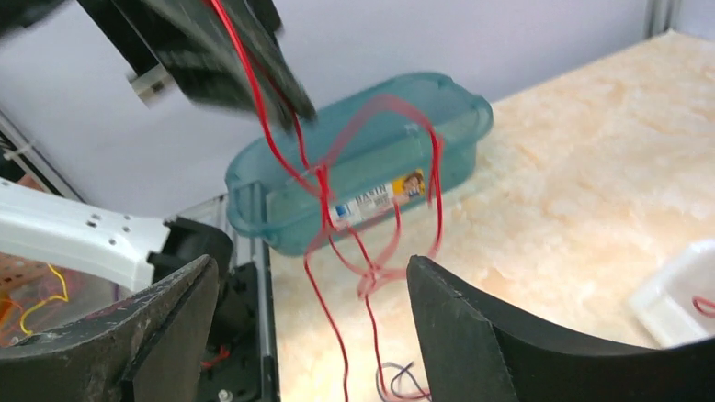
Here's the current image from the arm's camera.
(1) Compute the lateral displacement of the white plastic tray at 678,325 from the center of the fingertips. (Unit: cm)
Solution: Just about 25.6cm to the right.
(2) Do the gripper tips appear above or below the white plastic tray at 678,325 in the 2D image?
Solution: In the 2D image, the gripper tips are above the white plastic tray at 678,325.
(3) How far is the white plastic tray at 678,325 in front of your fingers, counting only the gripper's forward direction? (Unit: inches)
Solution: 1.4in from the fingertips.
